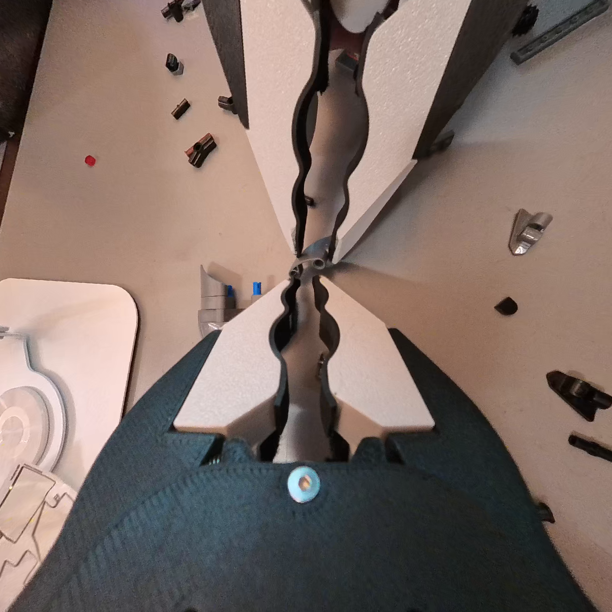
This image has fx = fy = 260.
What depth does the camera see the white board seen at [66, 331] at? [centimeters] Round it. 20
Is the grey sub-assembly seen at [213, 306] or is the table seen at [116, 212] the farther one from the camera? table
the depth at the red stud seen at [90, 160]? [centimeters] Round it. 22
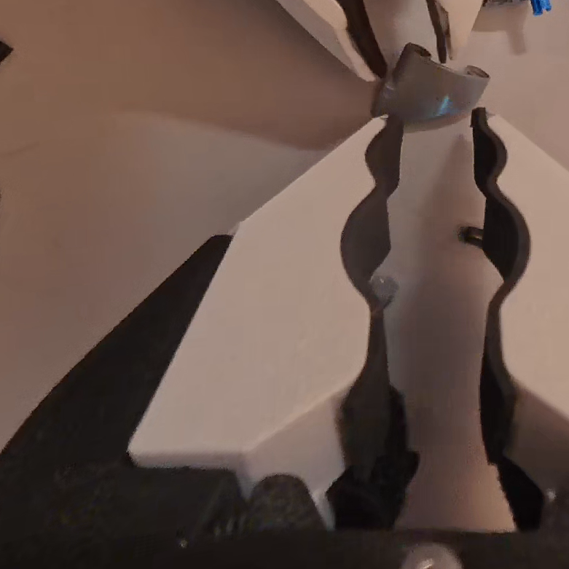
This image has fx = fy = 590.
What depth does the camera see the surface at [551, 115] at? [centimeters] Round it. 15
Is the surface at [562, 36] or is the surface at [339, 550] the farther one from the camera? surface at [562, 36]
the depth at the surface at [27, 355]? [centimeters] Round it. 16
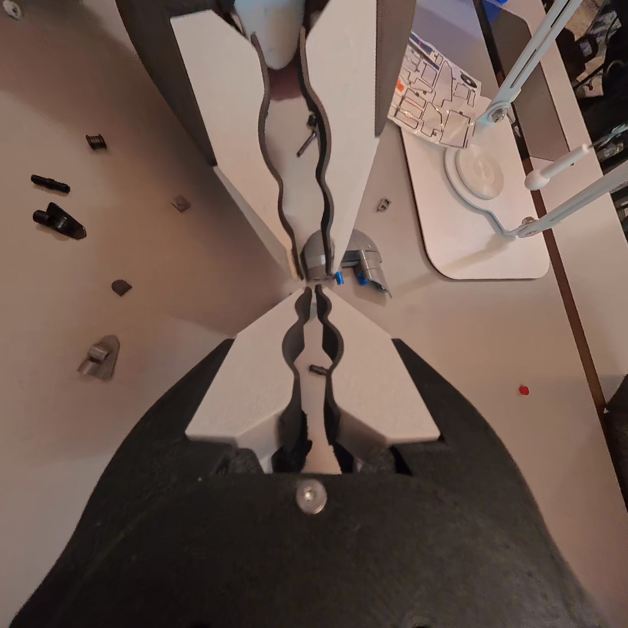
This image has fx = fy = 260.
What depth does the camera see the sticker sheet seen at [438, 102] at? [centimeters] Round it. 28
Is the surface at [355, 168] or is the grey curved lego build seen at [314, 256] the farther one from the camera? grey curved lego build seen at [314, 256]
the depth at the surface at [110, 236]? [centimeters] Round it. 16
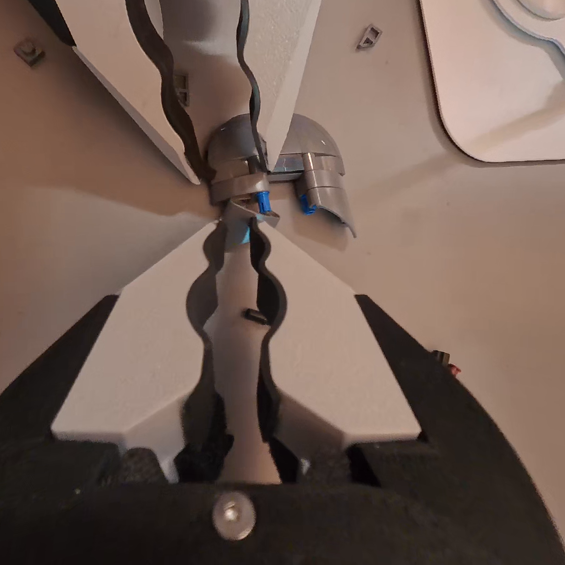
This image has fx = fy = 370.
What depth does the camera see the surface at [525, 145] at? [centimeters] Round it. 22
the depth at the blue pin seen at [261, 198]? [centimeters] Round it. 15
